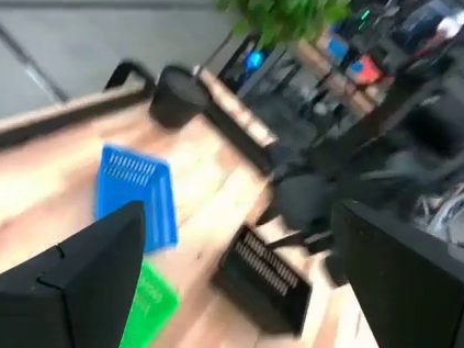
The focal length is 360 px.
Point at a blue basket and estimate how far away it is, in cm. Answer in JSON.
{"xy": [133, 174], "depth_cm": 57.6}
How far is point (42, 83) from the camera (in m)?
1.933
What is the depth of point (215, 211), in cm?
67.4
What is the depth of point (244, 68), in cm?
293.5
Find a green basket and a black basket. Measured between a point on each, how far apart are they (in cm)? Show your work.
Green basket: pixel (155, 303), depth ~ 43.8 cm
Black basket: pixel (262, 267), depth ~ 61.0 cm
Difference across the image ~ 16.1 cm
Depth difference = 61.0 - 43.8 = 17.2 cm
Distance = sqrt(difference across the image**2 + depth difference**2) = sqrt(16.1**2 + 17.2**2) = 23.6 cm
